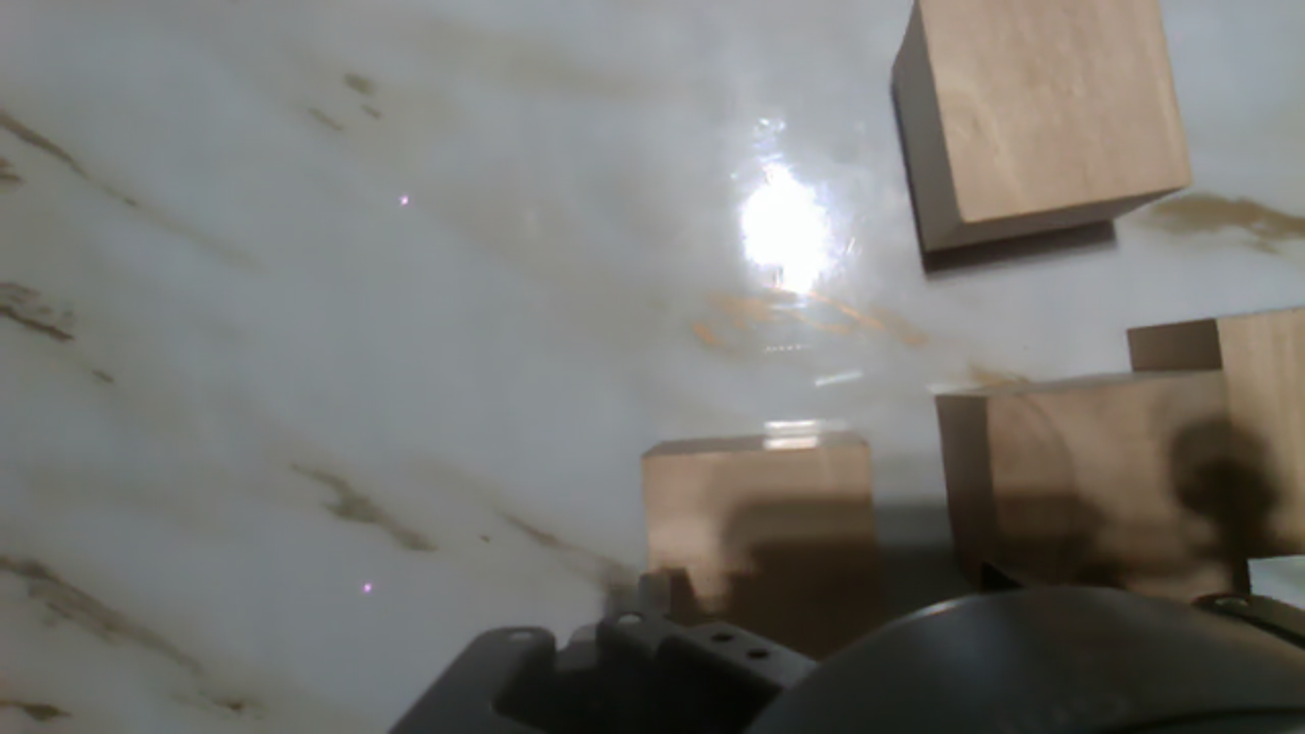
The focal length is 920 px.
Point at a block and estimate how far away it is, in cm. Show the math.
Location: (1045, 141)
Edge pixels: (902, 129), (1171, 83)
Size in pixels = √((1171 − 902)² + (129 − 83)²) = 273 px
Real size ≈ 7.1 cm
Depth = focal length × real size ÷ size in pixels = 920 × 7.1 ÷ 273 = 23.9 cm
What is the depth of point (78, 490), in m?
0.33
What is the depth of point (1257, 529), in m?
0.22
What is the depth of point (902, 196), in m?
0.29
